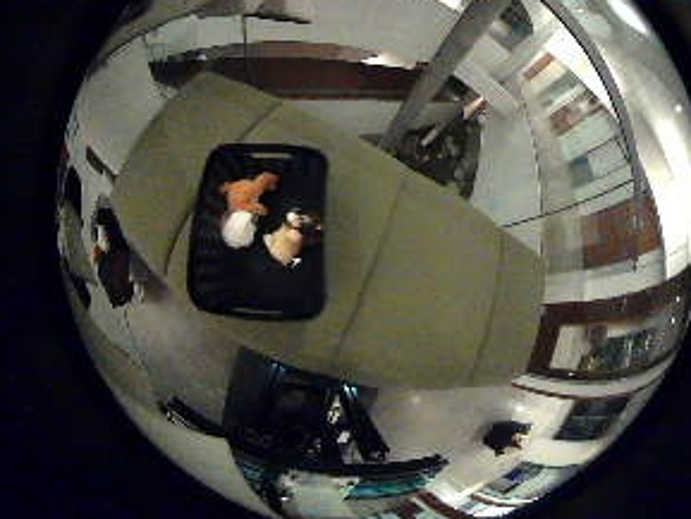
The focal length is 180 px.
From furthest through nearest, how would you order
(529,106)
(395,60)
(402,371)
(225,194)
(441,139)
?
1. (441,139)
2. (395,60)
3. (529,106)
4. (402,371)
5. (225,194)

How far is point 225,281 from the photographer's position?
0.46 m

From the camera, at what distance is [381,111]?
11.808 ft

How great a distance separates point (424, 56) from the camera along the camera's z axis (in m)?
2.03

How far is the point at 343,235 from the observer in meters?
0.52

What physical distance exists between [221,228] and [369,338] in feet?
1.62

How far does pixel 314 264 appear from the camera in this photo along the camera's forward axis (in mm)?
457

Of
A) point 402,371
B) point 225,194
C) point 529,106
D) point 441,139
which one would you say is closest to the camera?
point 225,194

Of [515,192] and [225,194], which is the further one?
[515,192]

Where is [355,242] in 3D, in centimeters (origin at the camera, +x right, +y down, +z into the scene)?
(2.7, -4.8, 52.8)

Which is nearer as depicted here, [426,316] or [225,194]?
[225,194]

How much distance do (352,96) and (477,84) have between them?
327.2 cm

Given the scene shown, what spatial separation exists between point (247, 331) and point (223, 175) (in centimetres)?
41.6

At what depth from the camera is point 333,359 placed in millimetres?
510

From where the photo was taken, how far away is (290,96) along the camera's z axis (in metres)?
2.78

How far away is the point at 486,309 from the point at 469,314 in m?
0.10

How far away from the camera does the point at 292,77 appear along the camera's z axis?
2.54 m

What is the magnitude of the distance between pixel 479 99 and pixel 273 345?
6965 mm

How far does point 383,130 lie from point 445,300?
16.883 feet

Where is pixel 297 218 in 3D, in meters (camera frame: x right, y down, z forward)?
(-0.117, -0.092, 0.424)

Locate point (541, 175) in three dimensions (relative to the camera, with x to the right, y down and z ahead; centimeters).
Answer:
(300.6, -107.8, 149.4)

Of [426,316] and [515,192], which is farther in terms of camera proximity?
[515,192]

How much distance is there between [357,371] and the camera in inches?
20.40
